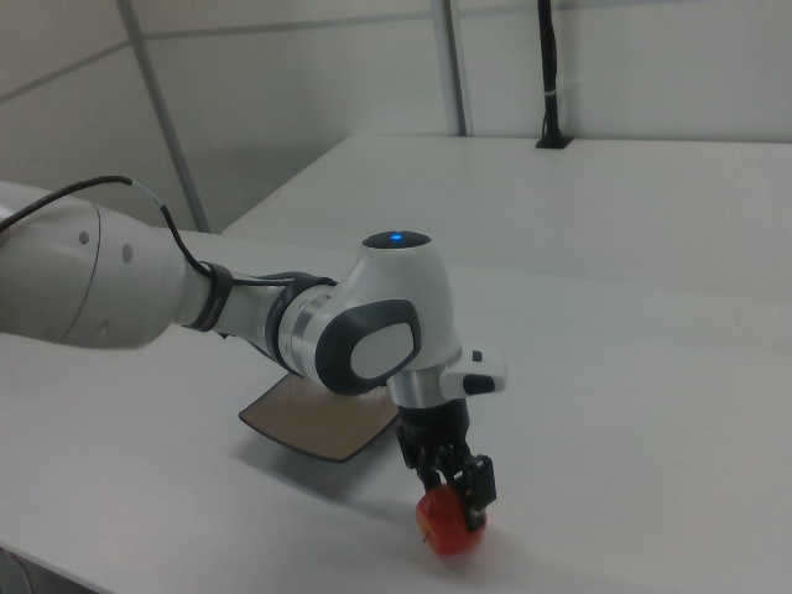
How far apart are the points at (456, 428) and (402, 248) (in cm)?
21.4
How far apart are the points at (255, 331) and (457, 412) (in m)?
0.229
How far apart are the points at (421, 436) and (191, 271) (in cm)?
29.8
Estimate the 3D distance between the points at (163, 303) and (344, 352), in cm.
17.5
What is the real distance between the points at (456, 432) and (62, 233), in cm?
45.0
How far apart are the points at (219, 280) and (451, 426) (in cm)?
28.5
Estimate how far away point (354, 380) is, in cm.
69.0
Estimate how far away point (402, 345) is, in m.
0.708
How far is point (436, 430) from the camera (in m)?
0.793
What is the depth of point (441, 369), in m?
0.761
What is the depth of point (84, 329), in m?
0.538
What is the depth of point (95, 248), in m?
0.529
